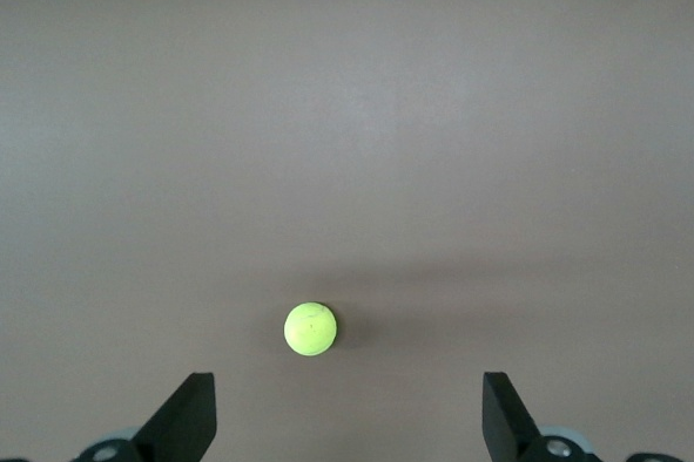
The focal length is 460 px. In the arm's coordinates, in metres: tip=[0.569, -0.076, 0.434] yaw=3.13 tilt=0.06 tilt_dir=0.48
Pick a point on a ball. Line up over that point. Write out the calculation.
Ball: pixel (310, 330)
Where the gripper would land: (388, 219)
Error right in the picture ≈ -0.097 m
Error up in the picture ≈ -0.130 m
Picture right, in the arm's axes = (cos(yaw), sin(yaw)) = (cos(3.13), sin(3.13)) = (-1.000, 0.012)
Picture up, in the arm's axes = (-sin(yaw), cos(yaw)) = (-0.012, -1.000)
Move = error right * picture right + error up * picture up = -0.097 * (-1.000, 0.012) + (-0.130) * (-0.012, -1.000) = (0.099, 0.129) m
New position = tip + move = (0.569, -0.076) + (0.099, 0.129) = (0.668, 0.053) m
Distance to move = sqrt(0.099^2 + 0.129^2) = 0.163 m
Lined up already (within 0.02 m)? 0.163 >= 0.02, so no
